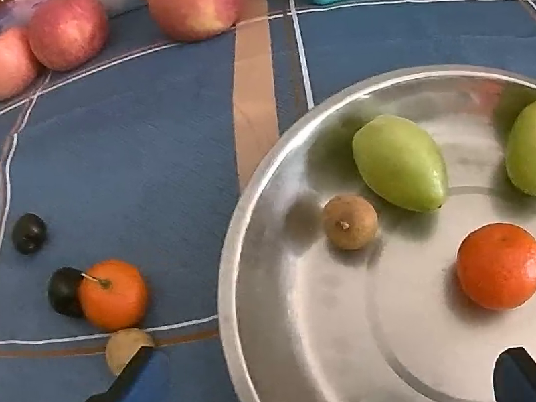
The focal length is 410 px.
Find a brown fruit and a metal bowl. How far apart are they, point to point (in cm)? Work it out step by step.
Brown fruit: pixel (351, 222), depth ≈ 17.8 cm
Metal bowl: pixel (359, 361), depth ≈ 17.2 cm
Difference across the image ≈ 6.0 cm
Depth difference = 17.8 − 17.2 = 0.6 cm
Total distance = √(difference across the image² + depth difference²) = √(6.0² + 0.6²) = 6.0 cm
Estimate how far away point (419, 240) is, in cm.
19.4
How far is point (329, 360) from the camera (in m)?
0.173
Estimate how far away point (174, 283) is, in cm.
19.4
